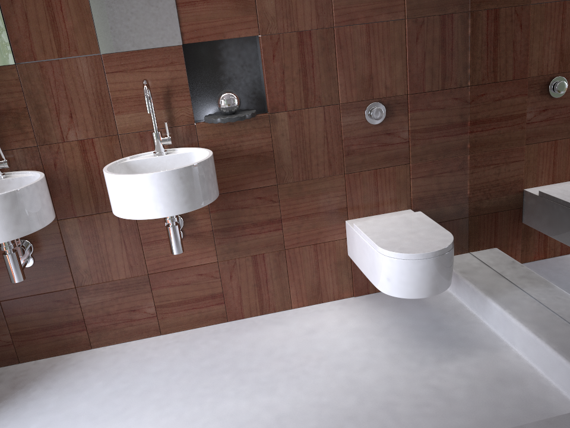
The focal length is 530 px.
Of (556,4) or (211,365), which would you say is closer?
(556,4)

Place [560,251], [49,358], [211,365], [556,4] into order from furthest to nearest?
1. [49,358]
2. [211,365]
3. [560,251]
4. [556,4]

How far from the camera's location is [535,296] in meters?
2.17

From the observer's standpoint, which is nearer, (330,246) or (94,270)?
(94,270)

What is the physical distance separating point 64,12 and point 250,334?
153 cm

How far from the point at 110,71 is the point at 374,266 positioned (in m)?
1.32

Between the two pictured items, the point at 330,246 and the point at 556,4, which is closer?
the point at 556,4

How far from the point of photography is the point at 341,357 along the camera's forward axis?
216 centimetres

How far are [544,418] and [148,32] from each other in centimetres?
198

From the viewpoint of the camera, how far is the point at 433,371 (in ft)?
6.58

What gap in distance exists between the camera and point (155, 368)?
2229 mm

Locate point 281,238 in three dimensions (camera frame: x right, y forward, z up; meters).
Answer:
(-0.02, 2.44, -0.11)

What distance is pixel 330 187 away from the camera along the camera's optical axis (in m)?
2.42

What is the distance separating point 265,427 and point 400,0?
177 cm

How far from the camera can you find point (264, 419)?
6.09ft

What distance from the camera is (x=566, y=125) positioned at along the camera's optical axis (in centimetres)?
182

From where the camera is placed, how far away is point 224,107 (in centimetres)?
216

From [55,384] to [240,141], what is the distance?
4.20ft

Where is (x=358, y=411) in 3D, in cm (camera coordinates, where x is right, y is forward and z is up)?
(26, 185, -69)

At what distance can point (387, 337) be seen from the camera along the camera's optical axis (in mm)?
2252

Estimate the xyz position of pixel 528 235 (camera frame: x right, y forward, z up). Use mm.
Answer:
(990, 2142, -86)

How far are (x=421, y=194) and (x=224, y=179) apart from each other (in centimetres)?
94

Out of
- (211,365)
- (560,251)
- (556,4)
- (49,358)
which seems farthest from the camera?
(49,358)
